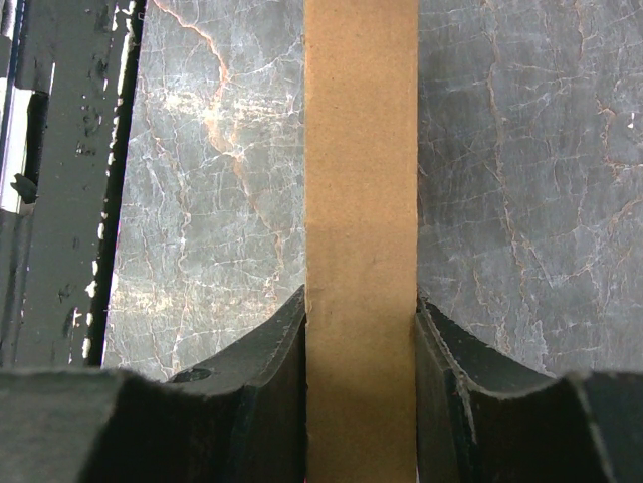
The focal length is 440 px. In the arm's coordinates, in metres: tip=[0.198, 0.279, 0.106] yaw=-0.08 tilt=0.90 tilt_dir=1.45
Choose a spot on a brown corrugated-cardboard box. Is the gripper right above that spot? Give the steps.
Brown corrugated-cardboard box: at (360, 30)
Going straight down, the gripper lands at: (360, 291)
Offset right in the picture ≈ -0.002 m
Offset up in the picture ≈ 0.069 m
Picture right, in the arm's axes = (cos(yaw), sin(yaw)) = (cos(-0.08), sin(-0.08)) = (0.997, -0.080)
Picture up, in the arm's axes = (-sin(yaw), cos(yaw)) = (0.080, 0.997)
Move = offset right × picture right + offset up × picture up = -0.002 × (0.997, -0.080) + 0.069 × (0.080, 0.997) = (0.004, 0.069) m
Target = tip + move = (0.198, 0.279) + (0.004, 0.069) = (0.202, 0.348) m
Length of the move = √(0.004² + 0.069²) = 0.069 m
Lined up (within 0.02 m)? 0.069 ≥ 0.02, so no
